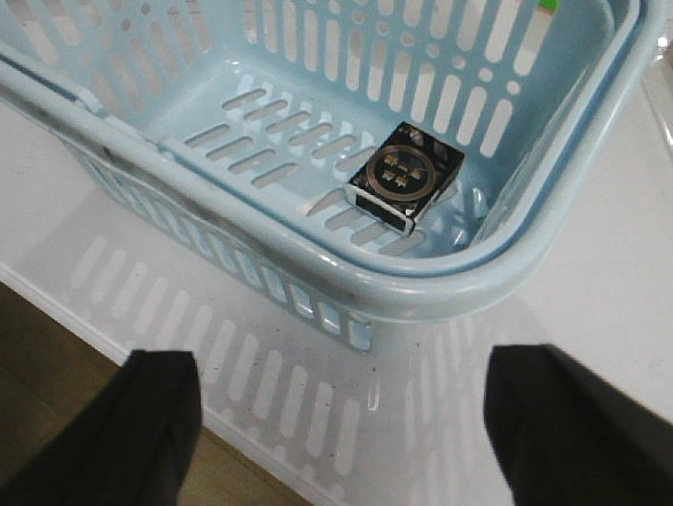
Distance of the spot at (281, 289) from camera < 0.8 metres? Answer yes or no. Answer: yes
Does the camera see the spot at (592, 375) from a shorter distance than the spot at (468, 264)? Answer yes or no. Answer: yes
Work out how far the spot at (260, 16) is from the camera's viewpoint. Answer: roughly 0.425 metres
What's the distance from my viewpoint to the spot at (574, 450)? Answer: roughly 0.082 metres
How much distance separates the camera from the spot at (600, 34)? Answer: roughly 0.273 metres
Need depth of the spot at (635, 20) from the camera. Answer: roughly 0.247 metres
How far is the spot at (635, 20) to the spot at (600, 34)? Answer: roughly 0.026 metres
